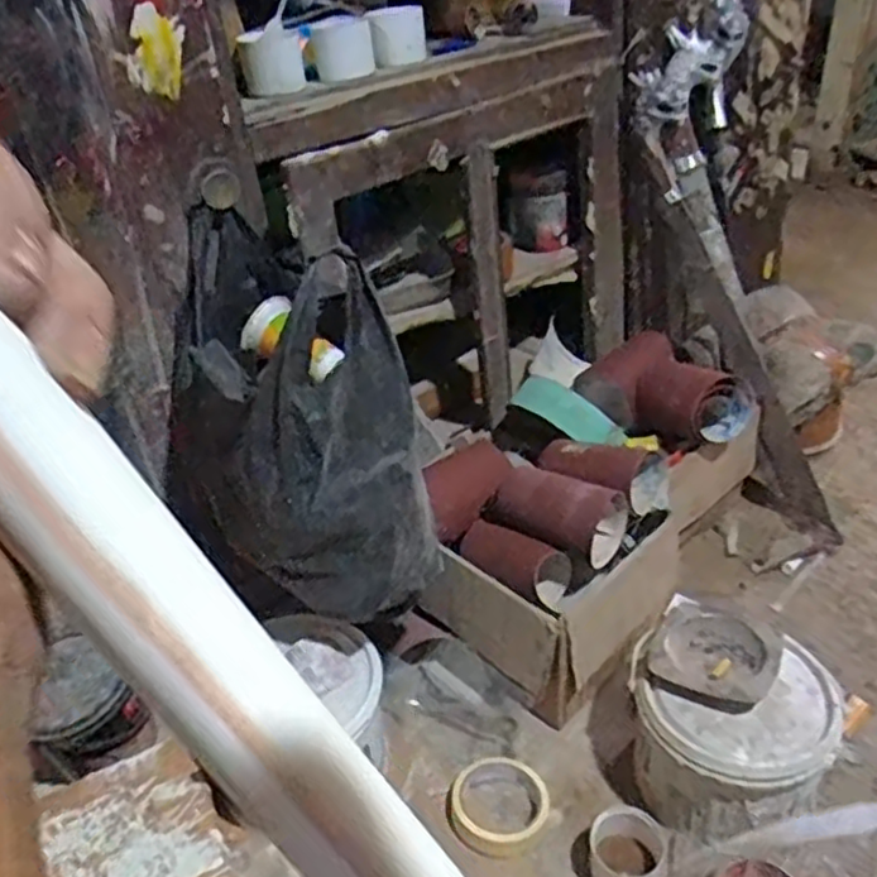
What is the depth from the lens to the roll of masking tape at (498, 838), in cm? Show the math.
Edge pixels: (446, 807), (550, 807)
Real span across the view: about 10.4 cm
Apparent span = 550 - 446 = 104 px
Focal length: about 810 px
Distance from the camera = focal length * real span / apparent span = 810 * 10.4 / 104 = 81.0 cm
